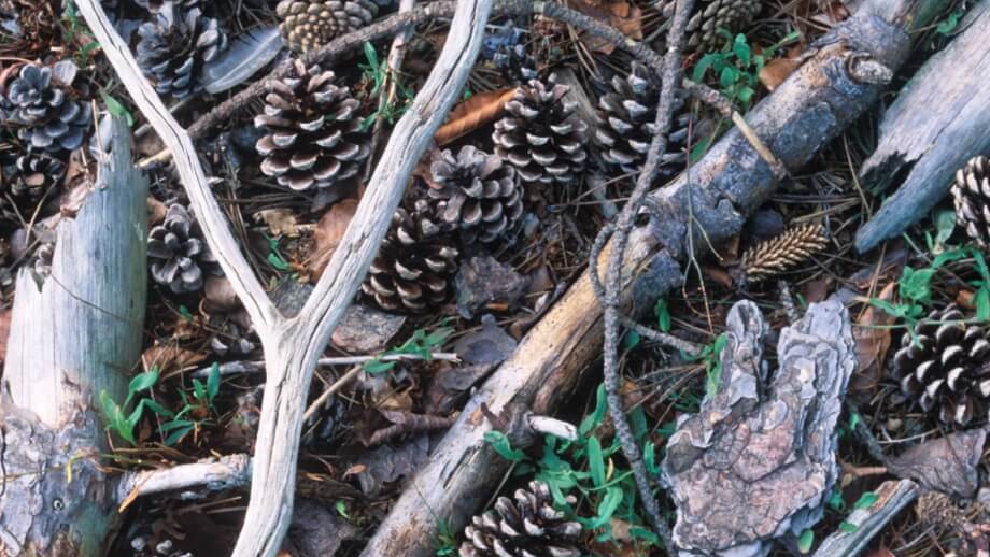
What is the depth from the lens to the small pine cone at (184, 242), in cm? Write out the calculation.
Opposite edges: (177, 202), (177, 294)
Real size across the view: about 22.0 cm
Apparent size = 294 - 202 = 92 px
Focal length: about 1110 px
Distance = focal length * real size / apparent size = 1110 * 22.0 / 92 = 265.4 cm
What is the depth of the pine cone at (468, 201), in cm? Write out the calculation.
Opposite edges: (471, 145), (471, 246)
Real size across the view: about 23.6 cm
Apparent size = 246 - 145 = 101 px
Distance = focal length * real size / apparent size = 1110 * 23.6 / 101 = 259.4 cm
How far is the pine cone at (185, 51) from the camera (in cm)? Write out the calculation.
Opposite edges: (177, 5), (177, 97)
Real size across the view: about 23.0 cm
Apparent size = 97 - 5 = 92 px
Distance = focal length * real size / apparent size = 1110 * 23.0 / 92 = 277.5 cm
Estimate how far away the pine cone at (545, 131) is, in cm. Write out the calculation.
Opposite edges: (541, 78), (541, 184)
Real size across the view: about 25.0 cm
Apparent size = 184 - 78 = 106 px
Distance = focal length * real size / apparent size = 1110 * 25.0 / 106 = 261.8 cm
